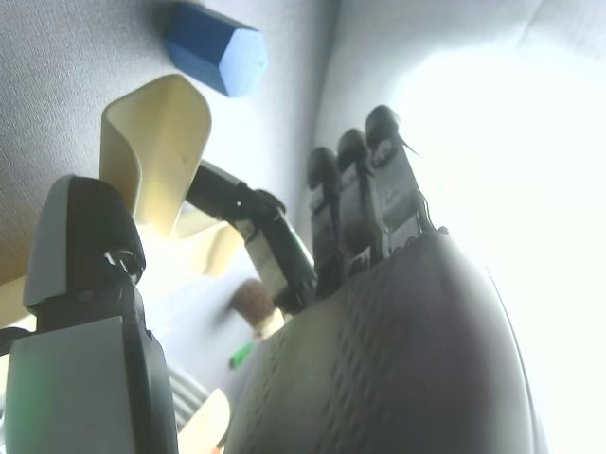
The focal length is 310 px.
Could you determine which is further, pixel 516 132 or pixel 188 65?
pixel 516 132

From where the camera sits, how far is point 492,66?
0.664 ft

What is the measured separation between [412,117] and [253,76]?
15.4 centimetres

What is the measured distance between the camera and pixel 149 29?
13.5cm

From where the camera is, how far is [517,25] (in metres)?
0.18

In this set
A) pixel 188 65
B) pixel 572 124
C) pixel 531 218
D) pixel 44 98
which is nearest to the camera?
pixel 44 98

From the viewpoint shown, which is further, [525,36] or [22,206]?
[525,36]

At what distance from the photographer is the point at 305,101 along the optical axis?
0.898 ft

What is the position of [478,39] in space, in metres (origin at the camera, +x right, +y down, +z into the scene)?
(0.099, -0.130, 0.198)

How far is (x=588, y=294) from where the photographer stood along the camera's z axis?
26.8 centimetres

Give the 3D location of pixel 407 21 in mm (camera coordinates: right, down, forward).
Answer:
(59, -156, 219)

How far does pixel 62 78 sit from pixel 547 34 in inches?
9.49

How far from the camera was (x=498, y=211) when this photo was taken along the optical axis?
0.889ft

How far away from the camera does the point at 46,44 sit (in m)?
0.11

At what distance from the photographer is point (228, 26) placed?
0.433ft

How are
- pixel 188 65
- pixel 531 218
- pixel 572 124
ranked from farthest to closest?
pixel 531 218, pixel 572 124, pixel 188 65

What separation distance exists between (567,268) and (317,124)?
261mm

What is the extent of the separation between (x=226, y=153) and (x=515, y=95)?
0.20 metres

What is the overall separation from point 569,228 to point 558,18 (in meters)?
0.15

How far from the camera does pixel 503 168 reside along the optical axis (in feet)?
0.80

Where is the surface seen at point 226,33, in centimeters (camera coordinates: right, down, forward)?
(-4.1, -8.9, 13.2)

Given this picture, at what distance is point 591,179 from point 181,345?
1.223ft

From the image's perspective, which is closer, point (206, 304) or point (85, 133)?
point (85, 133)
